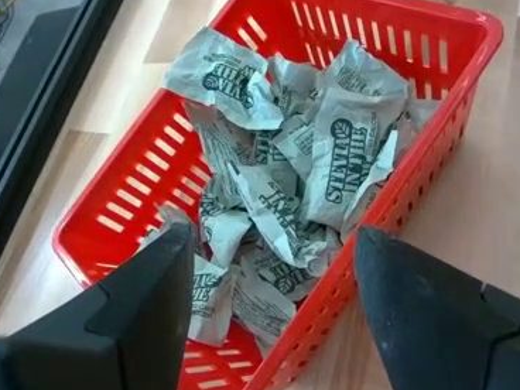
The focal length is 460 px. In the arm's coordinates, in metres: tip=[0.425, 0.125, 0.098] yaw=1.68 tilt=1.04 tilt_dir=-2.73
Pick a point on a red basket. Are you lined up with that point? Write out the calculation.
Red basket: at (291, 13)
Going straight down, the gripper lands at: (316, 285)
Gap right in the image ≈ 0.001 m
Gap up in the image ≈ 0.128 m
Image right, in the arm's axes = (cos(yaw), sin(yaw)) = (cos(1.68), sin(1.68)) = (-0.109, 0.994)
Image up, in the arm's axes = (-sin(yaw), cos(yaw)) = (-0.994, -0.109)
Move = gap right × image right + gap up × image up = 0.001 × (-0.109, 0.994) + 0.128 × (-0.994, -0.109) = (-0.127, -0.013) m
Goal = tip + move = (0.425, 0.125) + (-0.127, -0.013) = (0.298, 0.112) m
Length of the move = √((-0.127)² + (-0.013)²) = 0.128 m
Lined up (within 0.02 m)? 0.128 ≥ 0.02, so no
